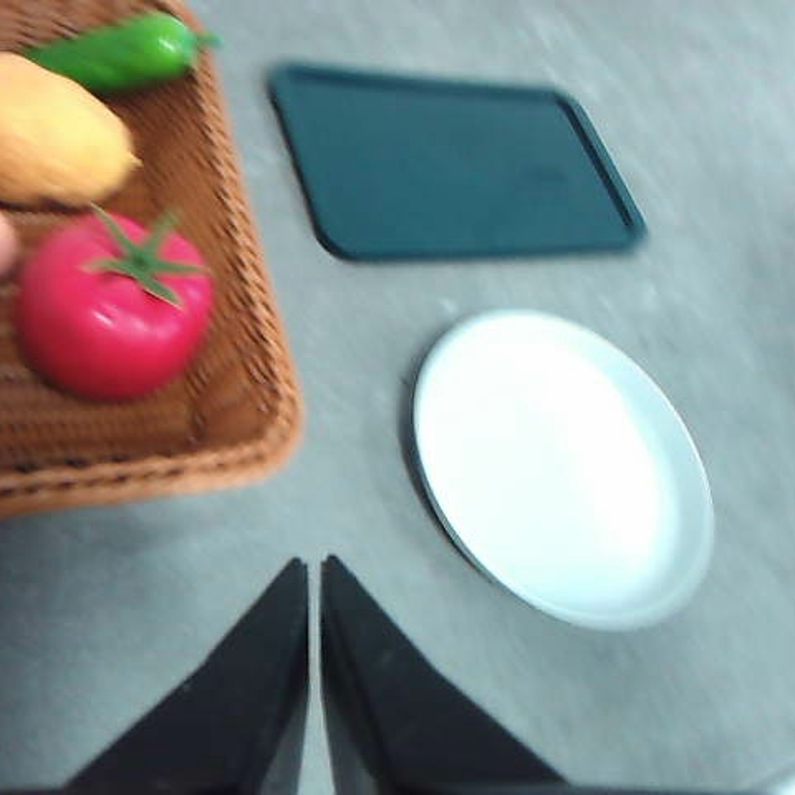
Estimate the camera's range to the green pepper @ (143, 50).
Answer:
around 380 millimetres
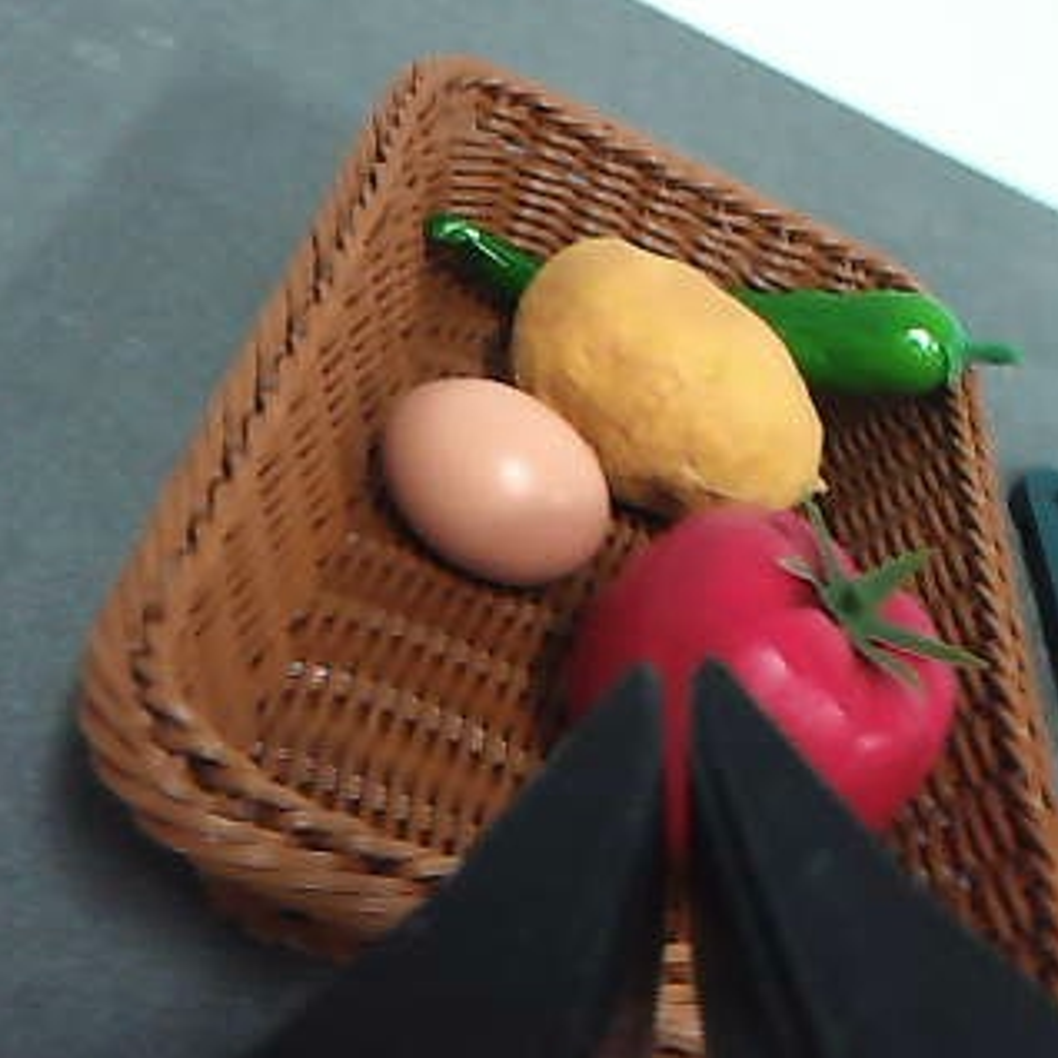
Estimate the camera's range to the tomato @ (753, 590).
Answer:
around 304 millimetres
